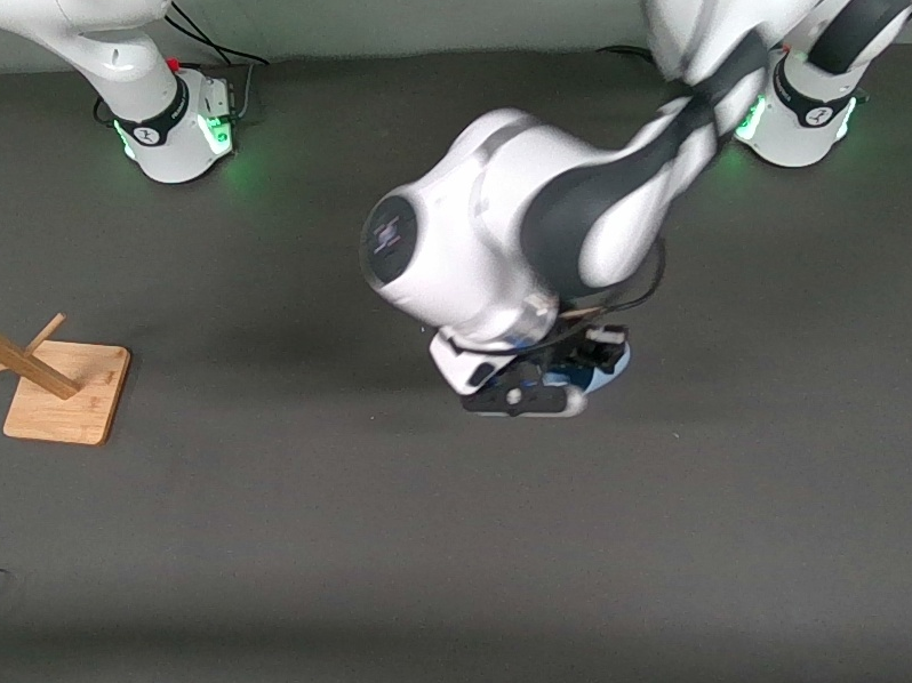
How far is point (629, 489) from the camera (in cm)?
105.4
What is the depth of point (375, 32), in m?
1.308
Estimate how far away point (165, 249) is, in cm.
122.3
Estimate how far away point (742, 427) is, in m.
1.075
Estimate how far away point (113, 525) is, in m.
1.060
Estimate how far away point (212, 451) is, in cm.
109.7
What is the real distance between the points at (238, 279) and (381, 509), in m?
0.447
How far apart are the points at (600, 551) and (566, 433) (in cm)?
17.4
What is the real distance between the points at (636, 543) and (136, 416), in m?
0.756
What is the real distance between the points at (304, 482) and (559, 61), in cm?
85.4
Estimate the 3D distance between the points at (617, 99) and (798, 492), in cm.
72.1
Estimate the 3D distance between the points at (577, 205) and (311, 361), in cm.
72.6
